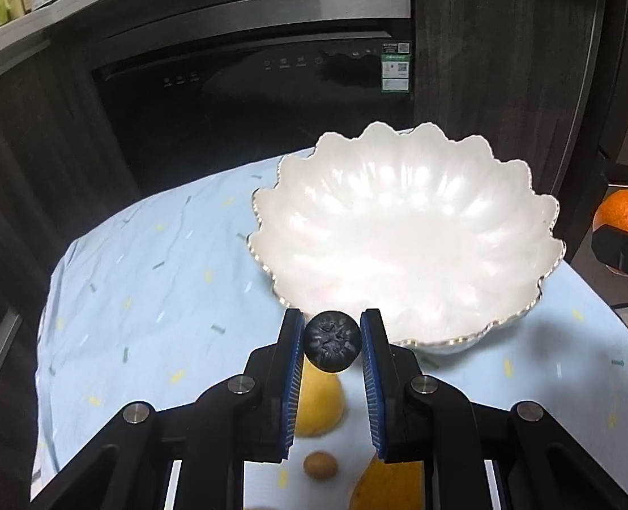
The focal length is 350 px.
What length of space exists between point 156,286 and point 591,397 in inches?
17.02

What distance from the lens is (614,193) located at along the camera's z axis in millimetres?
125

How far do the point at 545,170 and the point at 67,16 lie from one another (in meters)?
0.96

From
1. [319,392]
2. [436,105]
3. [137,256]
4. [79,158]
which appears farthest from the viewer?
[79,158]

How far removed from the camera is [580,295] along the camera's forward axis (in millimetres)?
264

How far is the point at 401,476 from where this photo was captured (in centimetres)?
18.0

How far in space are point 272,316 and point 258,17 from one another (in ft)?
1.41

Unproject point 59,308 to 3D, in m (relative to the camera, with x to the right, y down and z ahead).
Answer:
(-0.303, 0.069, 0.330)

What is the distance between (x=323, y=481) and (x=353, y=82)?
52.7cm

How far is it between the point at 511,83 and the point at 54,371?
738 mm

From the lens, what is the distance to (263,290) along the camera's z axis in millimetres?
331

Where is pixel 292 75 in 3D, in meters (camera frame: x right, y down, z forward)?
(-0.037, -0.287, 0.503)

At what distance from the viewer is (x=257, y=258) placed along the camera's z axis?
0.27 m

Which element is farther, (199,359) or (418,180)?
(418,180)

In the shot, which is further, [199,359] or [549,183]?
[549,183]

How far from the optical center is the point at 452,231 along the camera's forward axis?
34.4cm

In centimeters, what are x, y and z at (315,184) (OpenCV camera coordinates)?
(0.2, -7.7, 37.3)

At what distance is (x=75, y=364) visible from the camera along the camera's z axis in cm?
28.2

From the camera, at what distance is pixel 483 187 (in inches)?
13.54

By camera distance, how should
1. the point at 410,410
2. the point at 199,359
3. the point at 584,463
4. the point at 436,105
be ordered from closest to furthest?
the point at 584,463, the point at 410,410, the point at 199,359, the point at 436,105

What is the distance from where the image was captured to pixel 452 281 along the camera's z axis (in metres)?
0.30

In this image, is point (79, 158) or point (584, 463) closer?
point (584, 463)

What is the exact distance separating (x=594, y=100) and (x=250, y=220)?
24.19 inches
